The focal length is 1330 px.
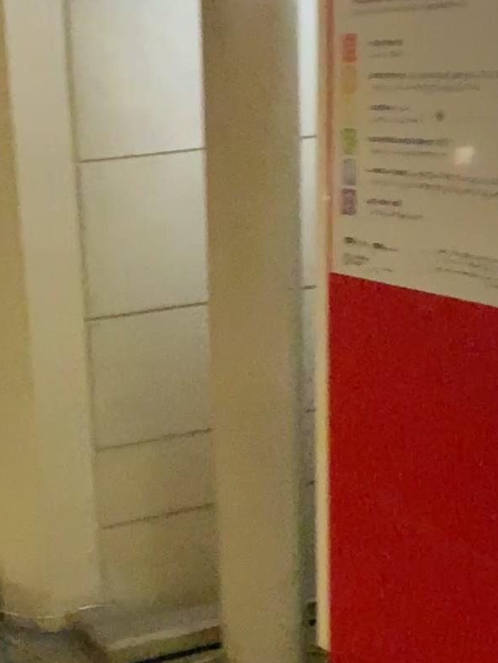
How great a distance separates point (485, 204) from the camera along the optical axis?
2.48 metres

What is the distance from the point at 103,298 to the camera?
3.51m

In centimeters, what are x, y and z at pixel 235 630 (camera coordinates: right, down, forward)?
(-3, 73, 324)

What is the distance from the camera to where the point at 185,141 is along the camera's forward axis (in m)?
3.56

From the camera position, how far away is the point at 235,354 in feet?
10.1

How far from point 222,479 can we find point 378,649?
21.2 inches

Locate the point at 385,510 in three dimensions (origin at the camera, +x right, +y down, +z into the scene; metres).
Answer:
(0.29, 0.39, 2.88)

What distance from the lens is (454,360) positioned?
2616mm

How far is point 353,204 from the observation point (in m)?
2.85

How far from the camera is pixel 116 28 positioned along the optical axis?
11.2 ft

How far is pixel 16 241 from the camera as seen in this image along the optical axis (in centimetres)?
337

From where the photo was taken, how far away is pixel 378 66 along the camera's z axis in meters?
2.71

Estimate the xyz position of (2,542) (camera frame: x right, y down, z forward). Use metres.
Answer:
(-0.68, 0.58, 3.61)
